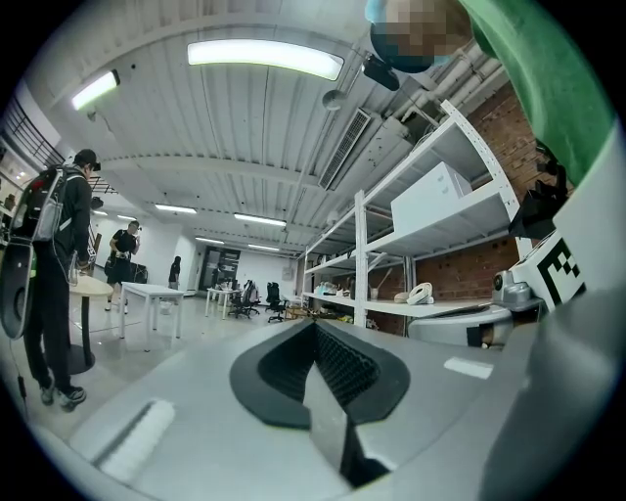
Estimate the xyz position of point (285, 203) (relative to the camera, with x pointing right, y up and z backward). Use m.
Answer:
(-0.579, 1.002, -3.186)

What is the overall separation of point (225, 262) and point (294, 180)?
4623 millimetres

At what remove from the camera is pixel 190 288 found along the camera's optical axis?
16.599 ft

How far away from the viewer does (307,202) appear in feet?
10.14

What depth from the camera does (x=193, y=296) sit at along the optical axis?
5.22 metres

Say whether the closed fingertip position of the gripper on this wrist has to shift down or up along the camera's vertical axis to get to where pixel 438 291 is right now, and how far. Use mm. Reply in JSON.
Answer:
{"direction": "down", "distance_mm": 304}

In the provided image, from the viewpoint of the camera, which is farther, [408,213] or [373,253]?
[373,253]

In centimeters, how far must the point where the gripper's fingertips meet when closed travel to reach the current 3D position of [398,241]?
89.7

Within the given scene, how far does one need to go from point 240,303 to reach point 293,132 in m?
4.32

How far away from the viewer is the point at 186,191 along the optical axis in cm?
266.1

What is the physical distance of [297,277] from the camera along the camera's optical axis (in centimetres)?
571.2

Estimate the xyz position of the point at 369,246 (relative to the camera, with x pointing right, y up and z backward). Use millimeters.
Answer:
(427, 14, -1045)

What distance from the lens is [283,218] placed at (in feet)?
12.77

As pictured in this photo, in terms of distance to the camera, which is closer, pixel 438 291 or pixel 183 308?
pixel 438 291

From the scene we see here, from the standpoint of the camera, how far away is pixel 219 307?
4189 mm

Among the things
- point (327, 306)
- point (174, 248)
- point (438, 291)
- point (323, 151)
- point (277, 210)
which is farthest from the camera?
point (174, 248)

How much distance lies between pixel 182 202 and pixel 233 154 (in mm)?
2518

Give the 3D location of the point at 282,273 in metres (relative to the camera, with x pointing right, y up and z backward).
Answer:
(-1.161, -1.025, -5.811)

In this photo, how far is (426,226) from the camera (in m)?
0.60

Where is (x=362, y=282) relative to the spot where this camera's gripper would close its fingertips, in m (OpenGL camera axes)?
(0.367, -0.199, -0.927)

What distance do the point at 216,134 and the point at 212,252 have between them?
5204 mm

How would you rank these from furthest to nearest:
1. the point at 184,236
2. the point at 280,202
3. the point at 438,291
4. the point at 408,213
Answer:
the point at 184,236
the point at 280,202
the point at 438,291
the point at 408,213

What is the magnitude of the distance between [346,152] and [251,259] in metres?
5.08

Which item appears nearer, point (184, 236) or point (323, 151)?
point (323, 151)

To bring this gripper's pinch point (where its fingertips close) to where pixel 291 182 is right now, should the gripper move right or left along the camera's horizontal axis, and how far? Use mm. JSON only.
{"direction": "left", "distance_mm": 311}

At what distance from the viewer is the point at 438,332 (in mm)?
100

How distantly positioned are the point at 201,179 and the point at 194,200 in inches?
40.59
